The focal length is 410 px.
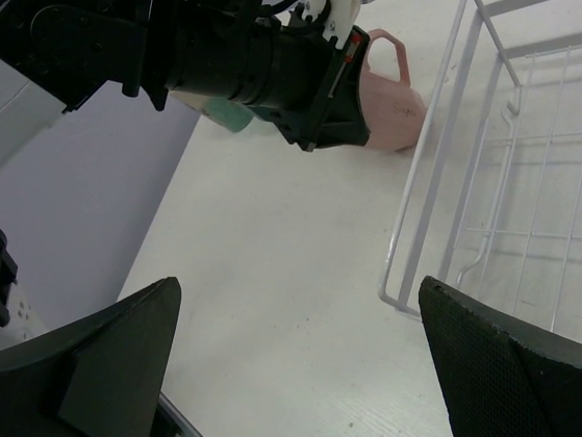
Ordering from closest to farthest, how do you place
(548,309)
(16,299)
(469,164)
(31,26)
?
(31,26)
(548,309)
(469,164)
(16,299)

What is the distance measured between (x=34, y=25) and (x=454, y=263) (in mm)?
357

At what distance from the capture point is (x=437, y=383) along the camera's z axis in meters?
0.344

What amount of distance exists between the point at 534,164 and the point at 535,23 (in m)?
0.165

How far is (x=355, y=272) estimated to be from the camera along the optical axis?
1.466ft

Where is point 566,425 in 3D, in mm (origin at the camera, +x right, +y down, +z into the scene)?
(44, 33, 63)

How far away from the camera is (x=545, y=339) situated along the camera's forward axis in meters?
0.084

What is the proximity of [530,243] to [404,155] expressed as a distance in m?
0.173

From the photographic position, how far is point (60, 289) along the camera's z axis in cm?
78.0

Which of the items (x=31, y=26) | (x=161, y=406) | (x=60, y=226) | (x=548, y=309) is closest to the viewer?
(x=31, y=26)

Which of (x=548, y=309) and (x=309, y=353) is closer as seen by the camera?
(x=548, y=309)

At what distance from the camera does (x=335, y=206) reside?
505 millimetres

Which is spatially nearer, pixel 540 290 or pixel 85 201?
pixel 540 290

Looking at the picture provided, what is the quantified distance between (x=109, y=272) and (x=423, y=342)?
0.677 metres

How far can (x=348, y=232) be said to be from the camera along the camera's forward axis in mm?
476

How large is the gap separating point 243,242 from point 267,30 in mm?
369

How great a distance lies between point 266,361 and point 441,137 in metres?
0.326

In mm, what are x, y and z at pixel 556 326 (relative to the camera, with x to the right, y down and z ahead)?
(202, 82, 302)

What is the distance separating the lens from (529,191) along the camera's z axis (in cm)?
35.4

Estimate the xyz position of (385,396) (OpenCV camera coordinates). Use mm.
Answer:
(87, 165, 370)

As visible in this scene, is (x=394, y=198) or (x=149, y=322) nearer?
(x=149, y=322)

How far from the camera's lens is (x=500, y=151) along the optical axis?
0.388m

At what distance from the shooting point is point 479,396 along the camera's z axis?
0.311 feet
